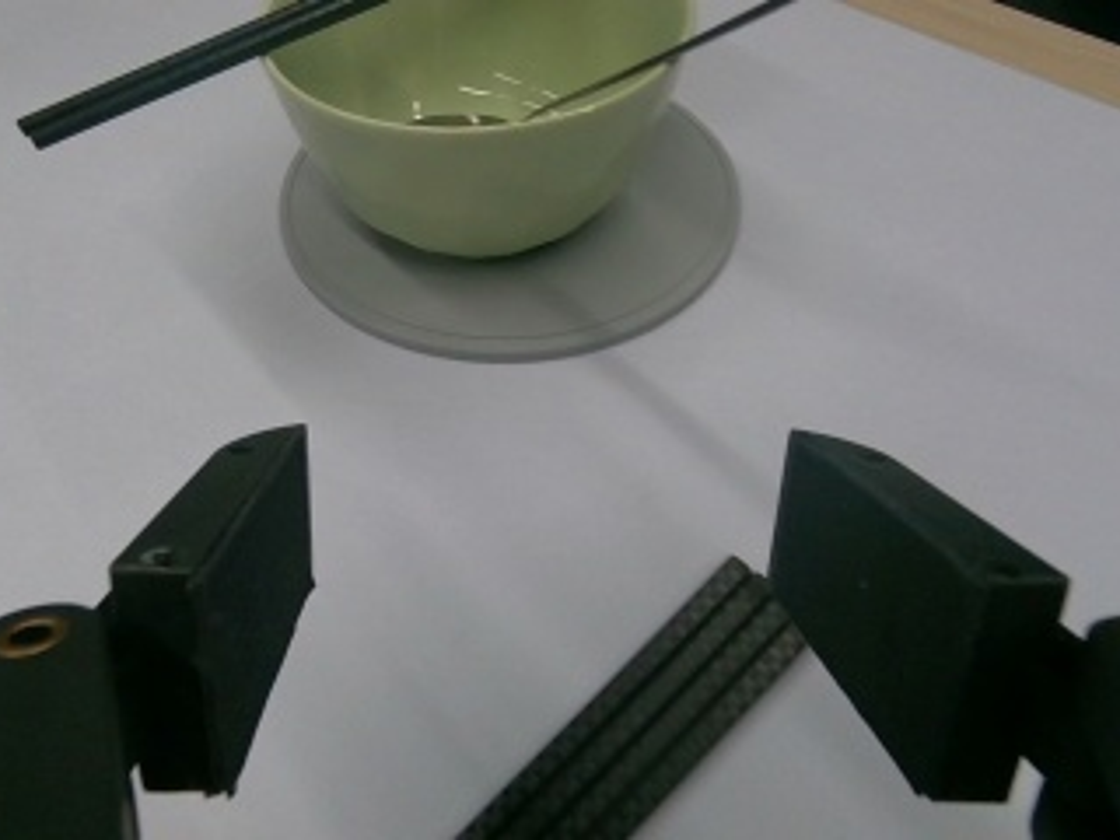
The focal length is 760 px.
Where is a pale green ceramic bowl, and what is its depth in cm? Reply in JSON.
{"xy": [481, 190], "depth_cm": 19.6}
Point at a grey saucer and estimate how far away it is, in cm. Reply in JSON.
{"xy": [554, 302], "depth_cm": 23.4}
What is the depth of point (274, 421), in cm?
21.8
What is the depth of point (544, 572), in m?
0.188
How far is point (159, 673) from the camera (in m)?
0.068
